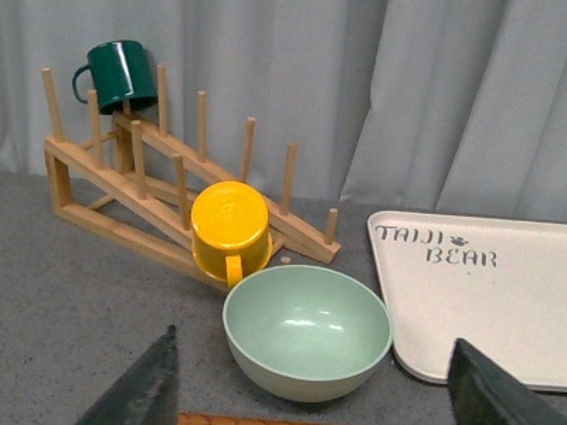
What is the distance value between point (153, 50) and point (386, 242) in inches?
13.93

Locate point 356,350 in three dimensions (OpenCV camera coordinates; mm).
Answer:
(62, 118, 477)

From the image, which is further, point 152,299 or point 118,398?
point 152,299

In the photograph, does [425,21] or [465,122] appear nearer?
[425,21]

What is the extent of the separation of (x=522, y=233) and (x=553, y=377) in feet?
0.860

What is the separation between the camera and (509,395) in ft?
0.267

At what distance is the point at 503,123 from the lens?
0.685 meters

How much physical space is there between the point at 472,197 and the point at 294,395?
0.429 m

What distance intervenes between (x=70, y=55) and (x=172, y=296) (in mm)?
328

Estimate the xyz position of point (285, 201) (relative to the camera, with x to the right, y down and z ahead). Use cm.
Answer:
(0.2, -1.1, 64.1)

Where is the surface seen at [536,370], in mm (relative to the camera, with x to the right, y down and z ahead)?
(227, 143, 510)

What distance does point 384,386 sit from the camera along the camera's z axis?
47.8 centimetres

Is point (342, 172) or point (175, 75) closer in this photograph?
point (175, 75)

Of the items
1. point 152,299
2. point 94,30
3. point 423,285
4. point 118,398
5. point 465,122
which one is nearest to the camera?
point 118,398

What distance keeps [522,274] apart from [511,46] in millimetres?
251

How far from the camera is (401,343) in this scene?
519 millimetres

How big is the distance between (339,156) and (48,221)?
14.34 inches

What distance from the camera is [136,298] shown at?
546mm

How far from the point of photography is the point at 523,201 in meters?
0.751

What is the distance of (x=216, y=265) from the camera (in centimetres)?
50.6

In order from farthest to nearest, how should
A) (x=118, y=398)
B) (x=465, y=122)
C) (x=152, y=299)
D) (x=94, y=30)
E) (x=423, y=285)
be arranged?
1. (x=465, y=122)
2. (x=94, y=30)
3. (x=423, y=285)
4. (x=152, y=299)
5. (x=118, y=398)

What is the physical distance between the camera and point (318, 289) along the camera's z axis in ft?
1.679

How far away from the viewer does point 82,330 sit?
0.498 meters
